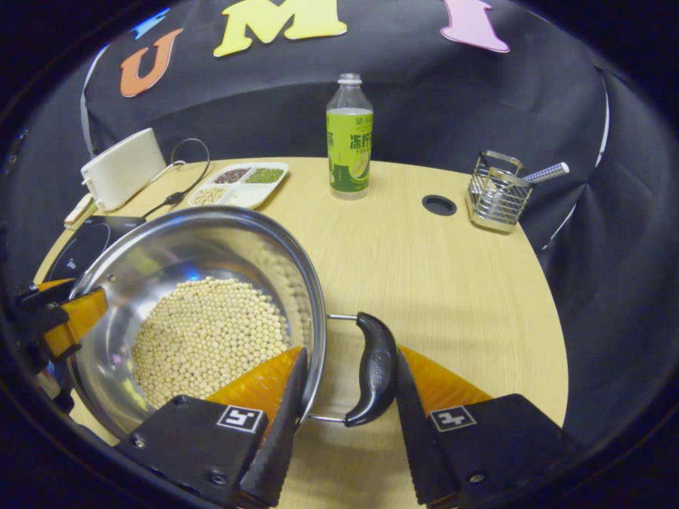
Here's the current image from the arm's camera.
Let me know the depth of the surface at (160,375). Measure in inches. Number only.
6.0
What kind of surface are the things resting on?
They are on a light wood-coloured table with rounded edges.
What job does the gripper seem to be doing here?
Handling a metal pot of beans
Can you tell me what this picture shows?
A fisheye view shows black and orange grippers at a metal pot of pale round beans on a table, with a green-labelled bottle, a sectioned white tray, a wire basket and a white appliance nearby, and colourful letters on a dark backdrop.
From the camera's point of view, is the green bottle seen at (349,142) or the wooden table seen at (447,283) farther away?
green bottle
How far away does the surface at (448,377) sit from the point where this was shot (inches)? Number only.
3.7
